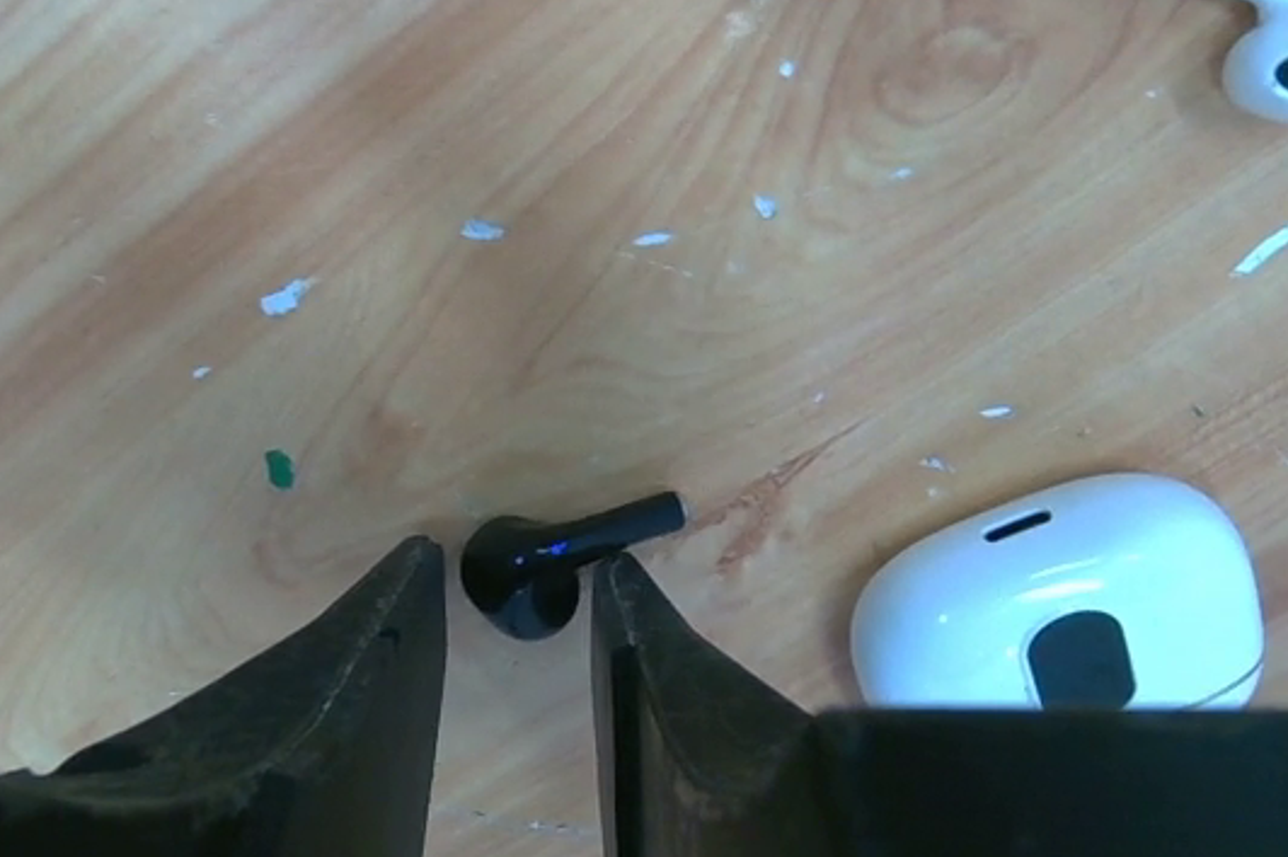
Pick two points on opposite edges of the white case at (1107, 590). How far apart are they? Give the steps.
Actual size: about 5.0 cm
Edge pixels: (863, 590), (1257, 590)
Size in pixels = 1257 - 863 = 394 px
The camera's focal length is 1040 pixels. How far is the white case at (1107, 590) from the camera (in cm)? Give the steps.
Depth = focal length * actual size / size in pixels = 1040 * 5.0 / 394 = 13.2 cm
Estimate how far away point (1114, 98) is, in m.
0.12
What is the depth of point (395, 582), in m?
0.13
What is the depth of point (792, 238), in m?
0.13
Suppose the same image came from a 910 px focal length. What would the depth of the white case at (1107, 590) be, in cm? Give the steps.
Depth = focal length * actual size / size in pixels = 910 * 5.0 / 394 = 11.5 cm
